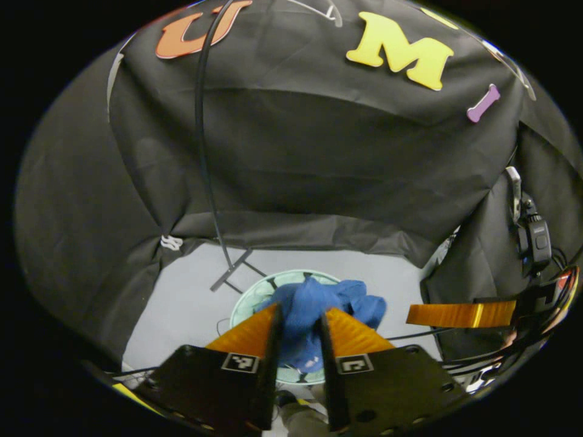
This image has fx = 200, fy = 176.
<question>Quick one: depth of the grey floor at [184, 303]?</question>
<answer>about 78.6 cm</answer>
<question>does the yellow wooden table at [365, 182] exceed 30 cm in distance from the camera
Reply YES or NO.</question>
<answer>no yellow wooden table in view</answer>
